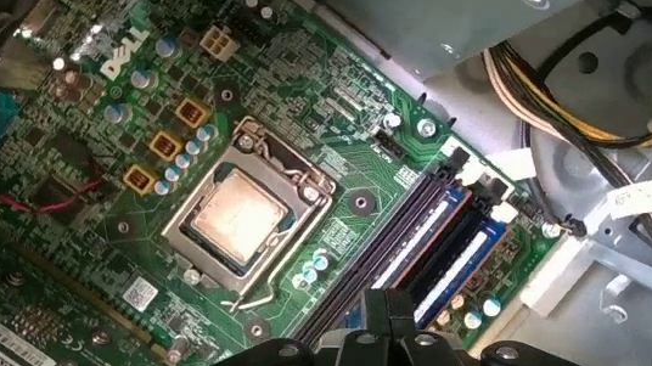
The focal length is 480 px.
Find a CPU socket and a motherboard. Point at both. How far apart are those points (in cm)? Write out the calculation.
CPU socket: pixel (260, 200), depth ≈ 20.7 cm
Motherboard: pixel (206, 173), depth ≈ 20.8 cm
Gap in the image plane ≈ 2.6 cm
Depth gap = 20.8 - 20.7 = 0.1 cm
Total distance = sqrt(gap in the image plane^2 + depth gap^2) = sqrt(2.6^2 + 0.1^2) = 2.6 cm
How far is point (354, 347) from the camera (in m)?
0.111
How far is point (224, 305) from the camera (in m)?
0.216
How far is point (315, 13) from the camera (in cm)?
21.2
